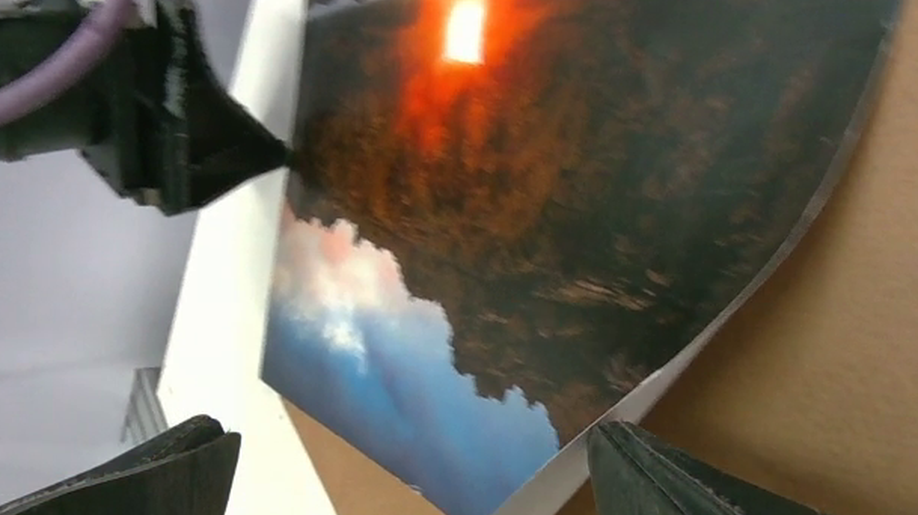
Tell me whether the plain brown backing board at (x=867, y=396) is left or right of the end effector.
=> Right.
